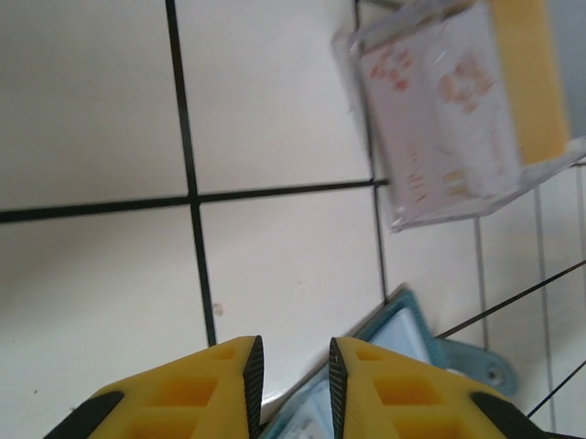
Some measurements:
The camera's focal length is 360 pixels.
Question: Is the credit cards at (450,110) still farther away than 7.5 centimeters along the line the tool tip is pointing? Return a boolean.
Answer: True

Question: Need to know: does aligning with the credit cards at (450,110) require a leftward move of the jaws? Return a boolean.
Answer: False

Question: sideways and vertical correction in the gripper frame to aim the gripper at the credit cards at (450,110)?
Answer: 7.1 centimeters right / 4.5 centimeters up

